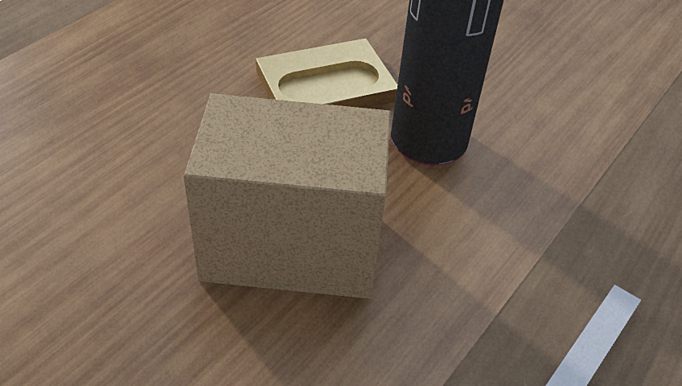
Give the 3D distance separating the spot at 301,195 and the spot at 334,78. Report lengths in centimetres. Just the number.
20
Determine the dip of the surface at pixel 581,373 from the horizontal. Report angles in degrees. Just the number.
0
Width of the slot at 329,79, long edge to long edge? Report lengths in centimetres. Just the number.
3
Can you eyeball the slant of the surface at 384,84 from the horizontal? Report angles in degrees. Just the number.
0
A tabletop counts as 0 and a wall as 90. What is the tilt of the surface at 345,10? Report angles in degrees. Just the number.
0
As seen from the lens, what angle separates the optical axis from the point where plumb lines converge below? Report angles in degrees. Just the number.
43
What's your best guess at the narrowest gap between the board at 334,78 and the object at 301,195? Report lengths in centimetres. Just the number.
8
